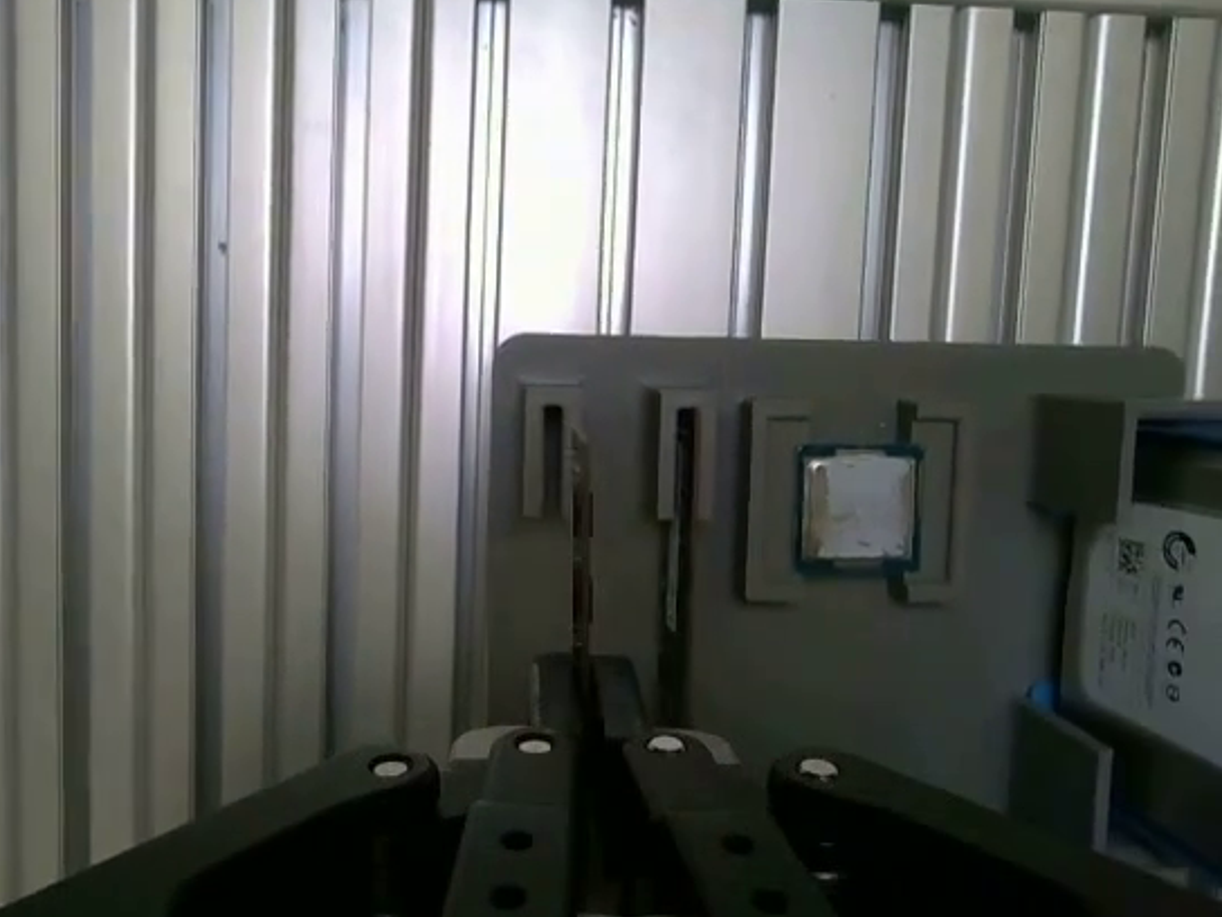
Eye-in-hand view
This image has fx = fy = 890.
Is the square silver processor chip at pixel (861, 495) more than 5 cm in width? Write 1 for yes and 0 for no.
0

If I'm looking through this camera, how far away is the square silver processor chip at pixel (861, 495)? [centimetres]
Close to 24.7 cm.

